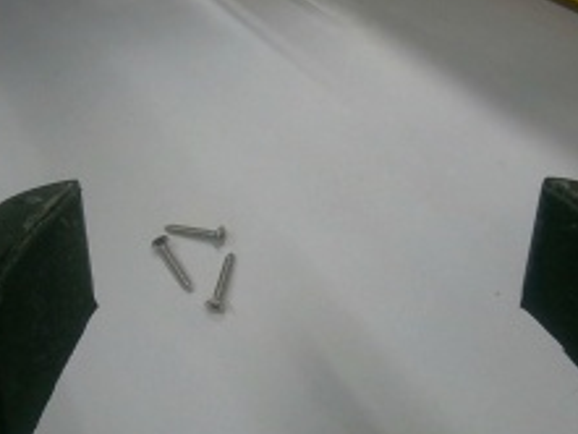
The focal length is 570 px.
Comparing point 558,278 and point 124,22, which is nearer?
point 558,278

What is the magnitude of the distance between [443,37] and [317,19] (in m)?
0.065

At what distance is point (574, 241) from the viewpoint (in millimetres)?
92

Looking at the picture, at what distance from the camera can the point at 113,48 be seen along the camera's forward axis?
30.1 cm

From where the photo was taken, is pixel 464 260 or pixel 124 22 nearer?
pixel 464 260

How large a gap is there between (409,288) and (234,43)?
16.9 cm

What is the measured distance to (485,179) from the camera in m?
0.213

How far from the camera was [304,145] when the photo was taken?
0.236 meters

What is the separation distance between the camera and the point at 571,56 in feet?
0.837

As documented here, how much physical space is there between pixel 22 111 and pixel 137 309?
0.143 m

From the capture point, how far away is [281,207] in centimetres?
21.4

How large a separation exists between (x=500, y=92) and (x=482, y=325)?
0.115 m

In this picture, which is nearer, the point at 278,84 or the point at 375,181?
the point at 375,181

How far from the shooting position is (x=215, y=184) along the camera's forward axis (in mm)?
226

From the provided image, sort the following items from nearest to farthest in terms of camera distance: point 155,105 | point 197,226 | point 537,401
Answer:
point 537,401 < point 197,226 < point 155,105

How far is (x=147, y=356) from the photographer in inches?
6.99

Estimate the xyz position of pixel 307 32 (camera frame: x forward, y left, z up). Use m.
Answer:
(0.291, -0.009, 0.094)

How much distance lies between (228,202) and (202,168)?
24mm

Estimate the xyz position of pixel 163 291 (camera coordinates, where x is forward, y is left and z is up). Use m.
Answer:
(0.194, 0.043, -0.026)

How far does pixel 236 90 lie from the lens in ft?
0.871

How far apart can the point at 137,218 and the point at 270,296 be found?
2.60 inches

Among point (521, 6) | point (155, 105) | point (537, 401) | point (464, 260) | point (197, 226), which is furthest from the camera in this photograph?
point (521, 6)

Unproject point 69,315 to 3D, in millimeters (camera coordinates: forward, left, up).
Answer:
(90, 36, -16)
